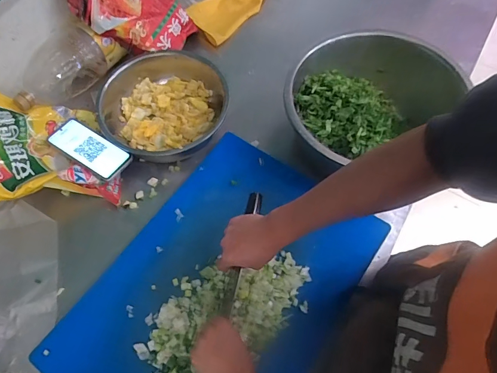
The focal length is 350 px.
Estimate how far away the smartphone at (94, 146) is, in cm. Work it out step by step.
Edges: (57, 129), (122, 170)
Physical size across the line of sight ≈ 15.3 cm
Size in pixels = √((122 − 57)² + (170 − 129)²) = 77 px
Depth = focal length × physical size ÷ size in pixels = 350 × 15.3 ÷ 77 = 69.5 cm
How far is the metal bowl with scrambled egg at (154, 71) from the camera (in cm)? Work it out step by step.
Edges: (95, 105), (227, 105)
Physical size across the line of sight ≈ 27.2 cm
Size in pixels = 227 − 95 = 132 px
Depth = focal length × physical size ÷ size in pixels = 350 × 27.2 ÷ 132 = 72.1 cm
